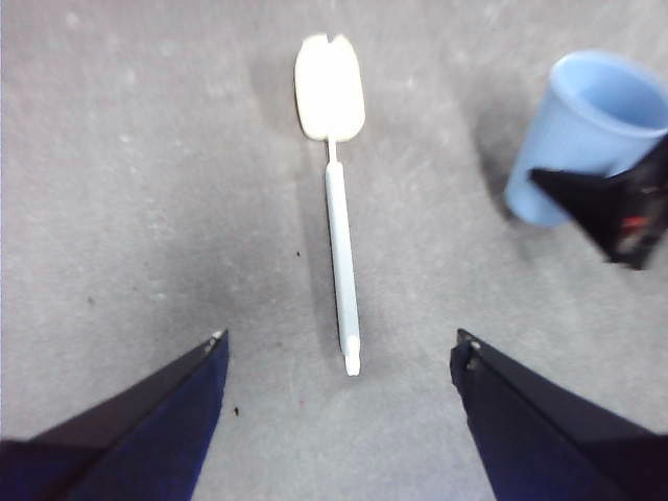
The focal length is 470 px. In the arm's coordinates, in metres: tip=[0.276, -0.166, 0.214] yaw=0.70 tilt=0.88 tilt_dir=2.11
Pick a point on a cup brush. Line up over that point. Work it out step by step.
Cup brush: at (334, 198)
Where the gripper would land: (282, 443)
Error right in the image: about 0.028 m
Error up in the image: about 0.173 m
Image right, in the arm's axes = (cos(yaw), sin(yaw)) = (cos(0.70), sin(0.70)) = (0.765, 0.644)
Image up, in the arm's axes = (-sin(yaw), cos(yaw)) = (-0.644, 0.765)
Move = error right * image right + error up * image up = 0.028 * (0.765, 0.644) + 0.173 * (-0.644, 0.765) = (-0.090, 0.150) m
Goal = tip + move = (0.276, -0.166) + (-0.090, 0.150) = (0.186, -0.016) m
Distance to move = sqrt((-0.090)^2 + 0.150^2) = 0.175 m
Lined up before the move (within 0.02 m)? 0.175 >= 0.02, so no
